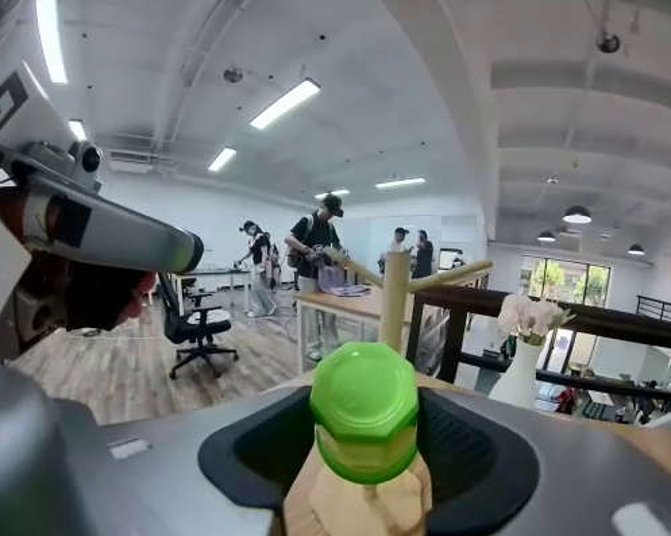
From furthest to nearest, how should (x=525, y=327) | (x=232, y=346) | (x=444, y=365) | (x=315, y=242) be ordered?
(x=232, y=346)
(x=315, y=242)
(x=444, y=365)
(x=525, y=327)

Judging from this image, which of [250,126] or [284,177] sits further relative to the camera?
[284,177]

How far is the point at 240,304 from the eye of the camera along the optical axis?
13.548 ft

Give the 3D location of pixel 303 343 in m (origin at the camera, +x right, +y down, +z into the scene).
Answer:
(-0.293, 0.653, 1.718)

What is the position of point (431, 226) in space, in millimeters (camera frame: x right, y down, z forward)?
(2436, -1121, 4887)

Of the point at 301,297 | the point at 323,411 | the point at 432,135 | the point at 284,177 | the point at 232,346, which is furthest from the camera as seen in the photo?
the point at 284,177

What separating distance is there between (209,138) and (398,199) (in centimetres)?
493.9

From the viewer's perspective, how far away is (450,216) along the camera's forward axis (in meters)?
4.67

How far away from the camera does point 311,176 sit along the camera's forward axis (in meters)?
6.71

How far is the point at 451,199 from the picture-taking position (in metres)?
4.60

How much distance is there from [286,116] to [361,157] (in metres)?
2.12

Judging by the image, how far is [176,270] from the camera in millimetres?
102

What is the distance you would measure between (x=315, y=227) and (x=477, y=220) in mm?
4341

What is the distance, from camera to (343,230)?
6.20m

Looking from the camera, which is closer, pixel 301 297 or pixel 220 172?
pixel 301 297

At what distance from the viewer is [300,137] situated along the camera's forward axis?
4.19 metres

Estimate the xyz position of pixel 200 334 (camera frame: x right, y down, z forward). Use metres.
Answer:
(-1.201, 0.550, 1.616)

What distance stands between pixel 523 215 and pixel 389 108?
510.0 centimetres

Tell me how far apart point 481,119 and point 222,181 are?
5.61 metres

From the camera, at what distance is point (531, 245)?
4.41 meters

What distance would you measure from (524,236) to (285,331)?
6.80 m

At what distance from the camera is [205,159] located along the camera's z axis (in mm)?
4563

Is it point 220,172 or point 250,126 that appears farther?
point 220,172
